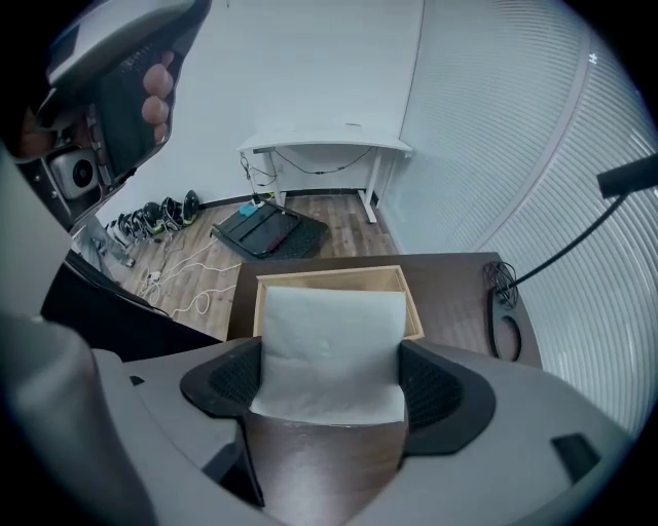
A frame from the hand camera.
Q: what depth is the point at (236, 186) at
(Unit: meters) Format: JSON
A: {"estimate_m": 1.535}
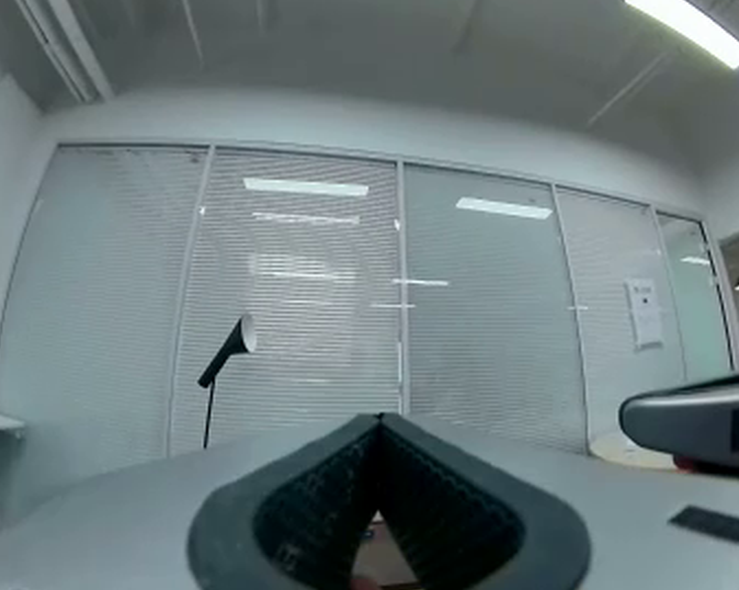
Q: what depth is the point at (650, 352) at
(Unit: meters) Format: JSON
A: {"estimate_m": 1.823}
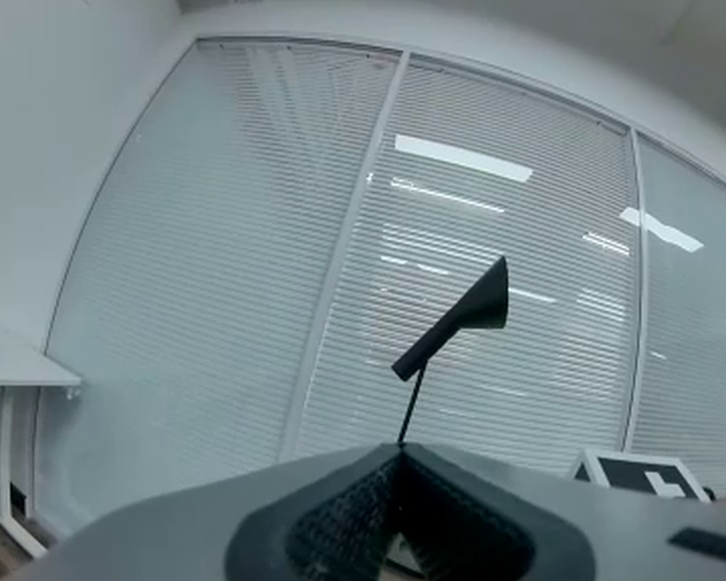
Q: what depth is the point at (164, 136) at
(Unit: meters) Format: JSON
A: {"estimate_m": 1.063}
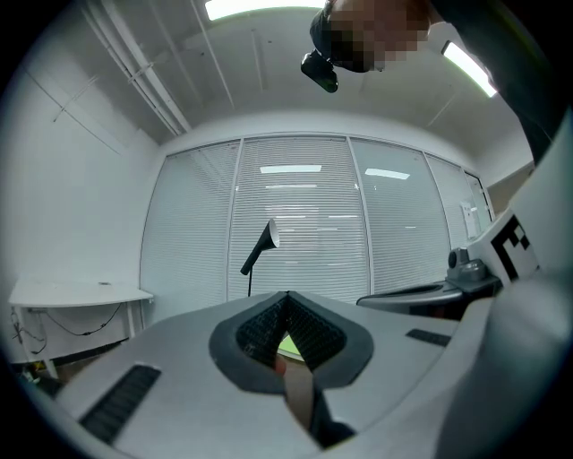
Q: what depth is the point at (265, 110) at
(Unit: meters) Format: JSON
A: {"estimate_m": 1.287}
